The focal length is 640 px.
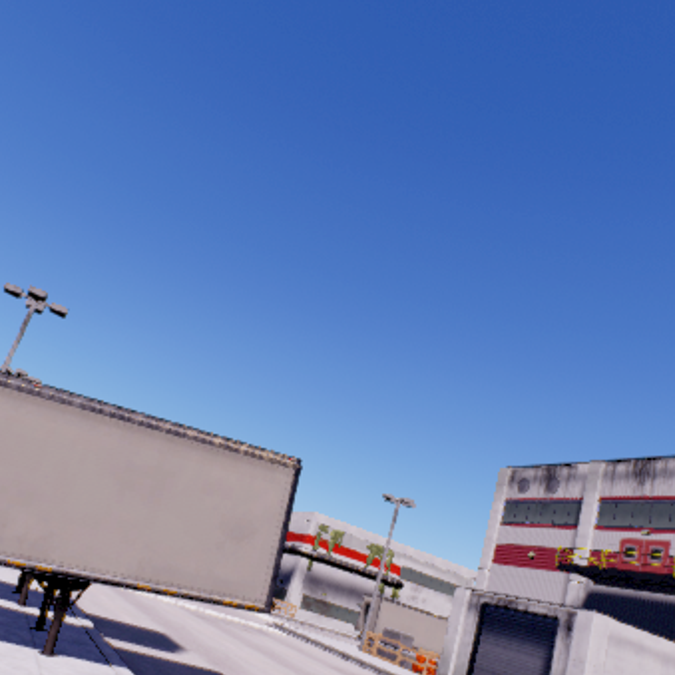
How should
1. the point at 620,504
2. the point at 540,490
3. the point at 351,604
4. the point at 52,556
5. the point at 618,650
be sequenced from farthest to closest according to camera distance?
the point at 351,604 → the point at 540,490 → the point at 620,504 → the point at 618,650 → the point at 52,556

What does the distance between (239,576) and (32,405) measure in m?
4.53

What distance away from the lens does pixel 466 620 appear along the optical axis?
31637mm

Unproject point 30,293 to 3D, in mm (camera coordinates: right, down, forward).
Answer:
(-11721, -1510, 24144)

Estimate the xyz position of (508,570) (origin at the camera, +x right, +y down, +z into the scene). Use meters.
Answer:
(11.41, 15.82, 41.62)

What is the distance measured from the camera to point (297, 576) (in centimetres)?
6415

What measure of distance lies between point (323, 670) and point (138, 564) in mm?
15411

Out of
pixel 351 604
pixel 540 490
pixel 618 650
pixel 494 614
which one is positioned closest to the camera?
pixel 618 650

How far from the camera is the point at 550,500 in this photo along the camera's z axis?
4142cm

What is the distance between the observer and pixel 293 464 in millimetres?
11789

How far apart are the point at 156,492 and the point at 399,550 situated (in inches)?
2551

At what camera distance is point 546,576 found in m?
38.8

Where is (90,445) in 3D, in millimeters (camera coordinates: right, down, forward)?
(-4067, 1822, 10173)

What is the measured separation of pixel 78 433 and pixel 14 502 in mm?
1423

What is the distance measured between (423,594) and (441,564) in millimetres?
4119

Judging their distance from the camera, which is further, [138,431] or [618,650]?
[618,650]

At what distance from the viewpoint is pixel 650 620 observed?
105 ft

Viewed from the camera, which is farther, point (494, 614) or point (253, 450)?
point (494, 614)

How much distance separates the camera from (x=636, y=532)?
115 feet

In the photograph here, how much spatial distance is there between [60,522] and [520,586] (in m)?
37.0

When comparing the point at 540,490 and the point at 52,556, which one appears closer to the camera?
the point at 52,556

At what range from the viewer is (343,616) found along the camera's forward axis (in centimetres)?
6586

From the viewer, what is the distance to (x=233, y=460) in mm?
11263
